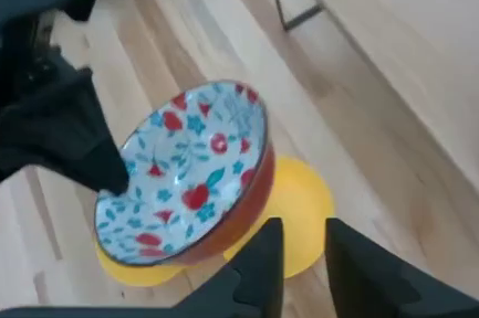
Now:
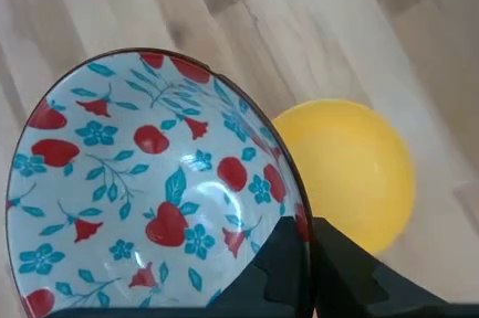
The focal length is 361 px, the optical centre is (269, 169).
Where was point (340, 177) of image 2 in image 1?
[286, 216]
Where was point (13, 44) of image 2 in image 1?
hidden
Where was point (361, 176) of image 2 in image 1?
[301, 213]
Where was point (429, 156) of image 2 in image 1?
[351, 195]
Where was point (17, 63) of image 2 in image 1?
hidden
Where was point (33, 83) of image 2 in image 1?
hidden
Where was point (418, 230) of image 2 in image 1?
hidden
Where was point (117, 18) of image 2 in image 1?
[119, 111]
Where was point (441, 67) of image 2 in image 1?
[353, 132]
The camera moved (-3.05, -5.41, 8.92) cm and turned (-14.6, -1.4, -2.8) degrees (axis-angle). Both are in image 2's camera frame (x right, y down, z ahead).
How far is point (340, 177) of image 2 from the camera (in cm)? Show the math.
Match in image 1: (286, 216)
Lens distortion: small
With the camera's turn undone = (286, 216) rotated by (14.6, 1.4, 2.8) degrees = (295, 125)
Shift in y = 125 − 177 = -52 px
Pixels from centre = 125 − 169 = -44 px
Depth = (focal length × move down − pixels from centre × move ahead) / shift = (361 × (-5.41) − (-44) × 8.92) / (-52) = (-1953.01 − (-392.48)) / (-52) = -1560.53 / (-52) = 30.0 cm
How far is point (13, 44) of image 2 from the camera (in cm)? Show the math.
Match in image 1: hidden, so can't triangulate
Estimated depth ≈ 38.1 cm
